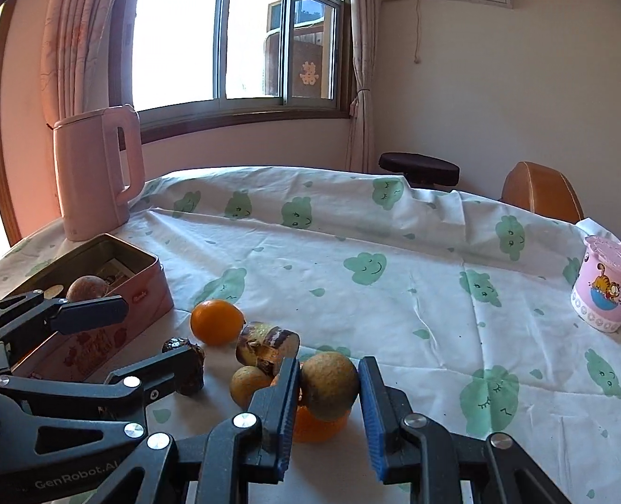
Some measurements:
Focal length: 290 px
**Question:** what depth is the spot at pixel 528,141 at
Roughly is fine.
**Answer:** roughly 1.6 m

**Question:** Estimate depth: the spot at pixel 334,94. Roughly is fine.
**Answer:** roughly 2.1 m

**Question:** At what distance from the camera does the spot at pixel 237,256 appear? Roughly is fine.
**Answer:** roughly 0.3 m

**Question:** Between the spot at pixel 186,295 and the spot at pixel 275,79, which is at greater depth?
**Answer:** the spot at pixel 275,79

